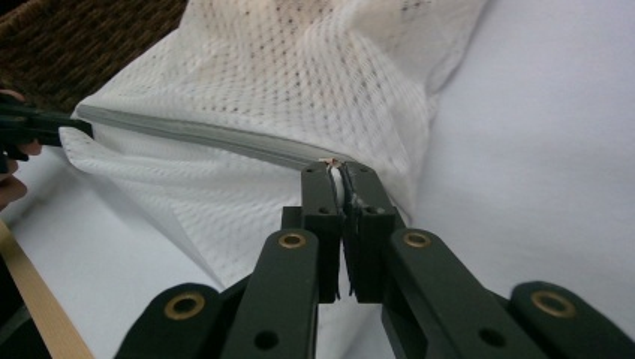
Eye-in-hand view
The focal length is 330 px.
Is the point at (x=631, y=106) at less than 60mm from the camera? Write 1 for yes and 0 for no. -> 0
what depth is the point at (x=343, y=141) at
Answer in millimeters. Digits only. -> 136
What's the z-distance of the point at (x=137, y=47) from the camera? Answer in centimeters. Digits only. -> 35.8
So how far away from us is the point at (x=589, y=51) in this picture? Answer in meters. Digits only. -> 0.162
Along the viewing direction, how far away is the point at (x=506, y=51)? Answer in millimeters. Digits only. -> 186
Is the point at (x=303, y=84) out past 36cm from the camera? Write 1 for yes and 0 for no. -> 0
